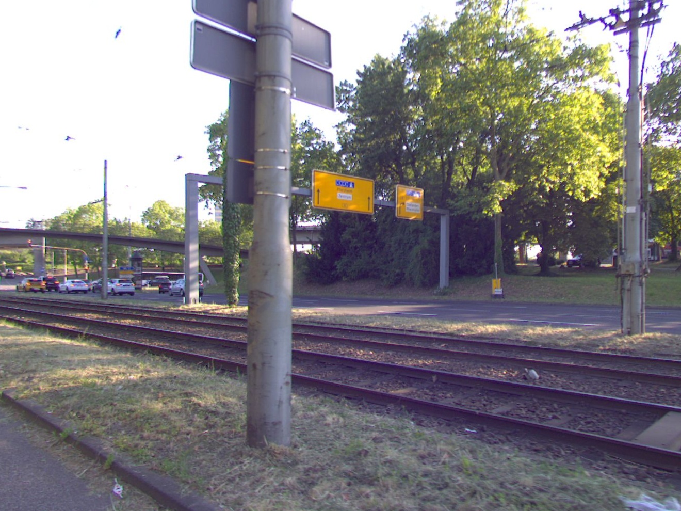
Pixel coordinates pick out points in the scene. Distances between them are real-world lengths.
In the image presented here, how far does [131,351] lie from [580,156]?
29953mm

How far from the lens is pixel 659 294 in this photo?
2606 centimetres

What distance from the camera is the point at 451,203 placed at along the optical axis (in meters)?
39.0

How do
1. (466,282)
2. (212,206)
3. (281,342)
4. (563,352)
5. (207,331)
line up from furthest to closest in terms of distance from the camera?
(212,206) → (466,282) → (207,331) → (281,342) → (563,352)

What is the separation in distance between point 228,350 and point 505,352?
5613 mm

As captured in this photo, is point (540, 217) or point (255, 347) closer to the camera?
point (255, 347)

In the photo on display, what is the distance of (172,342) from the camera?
499 inches

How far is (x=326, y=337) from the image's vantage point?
519 inches

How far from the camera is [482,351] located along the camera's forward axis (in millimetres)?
10172

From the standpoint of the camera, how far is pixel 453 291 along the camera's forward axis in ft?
115

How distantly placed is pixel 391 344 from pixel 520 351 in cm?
299

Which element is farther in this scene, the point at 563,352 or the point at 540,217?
the point at 540,217

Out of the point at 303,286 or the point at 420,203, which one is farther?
the point at 303,286

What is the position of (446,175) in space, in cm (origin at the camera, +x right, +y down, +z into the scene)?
(914, -671, 4365)

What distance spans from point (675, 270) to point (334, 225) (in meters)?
41.3

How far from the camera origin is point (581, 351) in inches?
374

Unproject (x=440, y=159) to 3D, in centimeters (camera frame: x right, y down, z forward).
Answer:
(945, -876, 4787)

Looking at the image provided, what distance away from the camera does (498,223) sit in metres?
34.9

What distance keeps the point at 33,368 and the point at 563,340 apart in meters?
9.33

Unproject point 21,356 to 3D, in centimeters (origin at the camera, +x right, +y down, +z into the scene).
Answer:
(-522, 162, 894)

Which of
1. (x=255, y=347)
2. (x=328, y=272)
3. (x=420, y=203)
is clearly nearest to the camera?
(x=255, y=347)

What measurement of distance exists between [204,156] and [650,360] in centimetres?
5986

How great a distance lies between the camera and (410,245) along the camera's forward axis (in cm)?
4081
